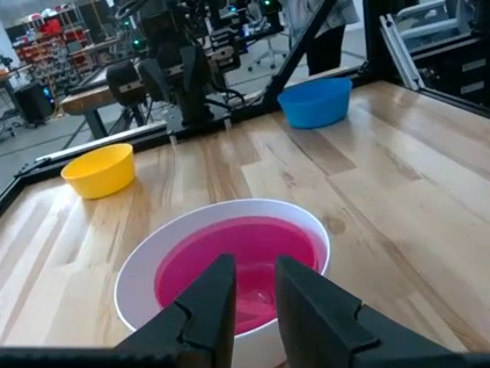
Input: Along the approach vector, what's the offset from the TCP to the white bowl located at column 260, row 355 (cm)? Answer in JSON.
Output: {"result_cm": 8.6}
Input: Could you work out how far sideways the hand must move to line up with the white bowl (cm)? Answer in JSON. Positive means right.
Output: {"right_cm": 1.2}
Input: tell me up or down in the wrist image to point at the white bowl
Answer in JSON.
Output: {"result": "down"}
